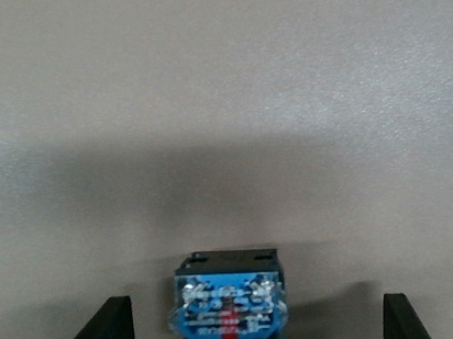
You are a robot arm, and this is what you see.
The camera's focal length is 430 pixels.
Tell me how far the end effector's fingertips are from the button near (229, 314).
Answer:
3.3 cm
